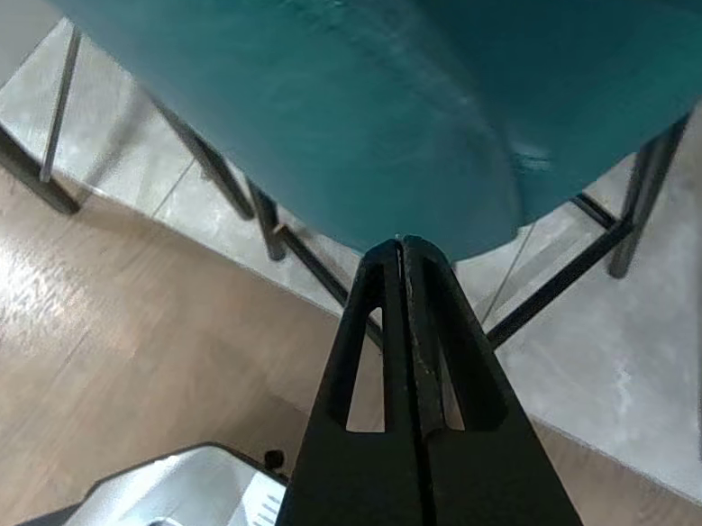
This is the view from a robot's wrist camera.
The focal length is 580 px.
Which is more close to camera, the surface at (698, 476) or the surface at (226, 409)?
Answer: the surface at (698, 476)
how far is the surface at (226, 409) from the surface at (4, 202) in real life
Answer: 64.0 centimeters
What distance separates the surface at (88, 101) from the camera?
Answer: 120.0 centimeters
